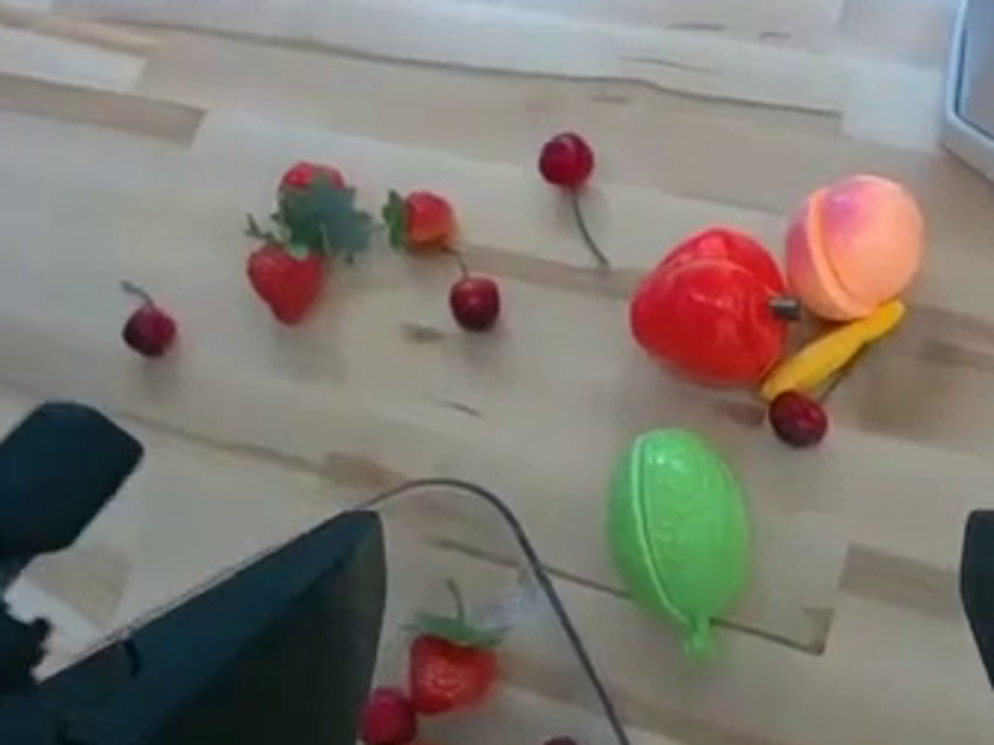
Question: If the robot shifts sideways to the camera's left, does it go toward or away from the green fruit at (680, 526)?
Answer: Away from.

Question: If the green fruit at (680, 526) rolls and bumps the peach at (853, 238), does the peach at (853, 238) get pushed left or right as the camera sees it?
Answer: Right.

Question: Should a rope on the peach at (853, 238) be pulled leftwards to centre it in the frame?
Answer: Yes.

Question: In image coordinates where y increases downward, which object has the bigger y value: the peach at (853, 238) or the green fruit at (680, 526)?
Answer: The green fruit.

